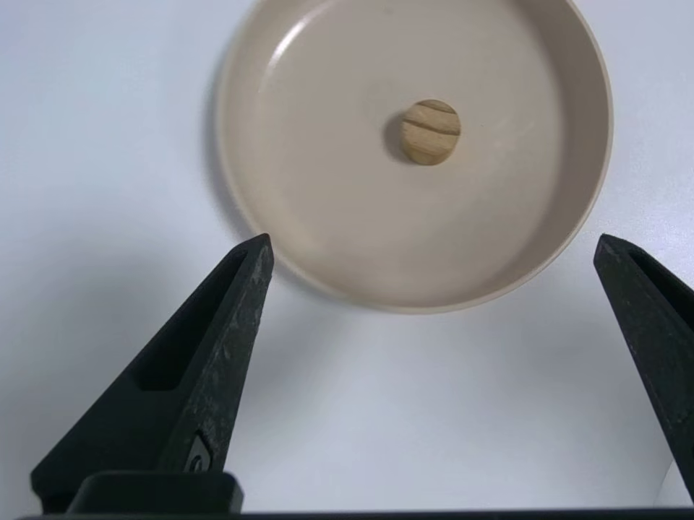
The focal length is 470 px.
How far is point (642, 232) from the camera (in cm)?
27.7
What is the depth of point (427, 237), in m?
0.274
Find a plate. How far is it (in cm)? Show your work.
Pixel: (297, 181)
Opposite edges: (217, 156), (609, 156)
Span in the image = 609 - 217 = 392 px
Actual span ≈ 21.0 cm
Depth = focal length · actual span / span in the image = 470 · 21.0 / 392 = 25.2 cm
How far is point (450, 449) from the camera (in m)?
0.269
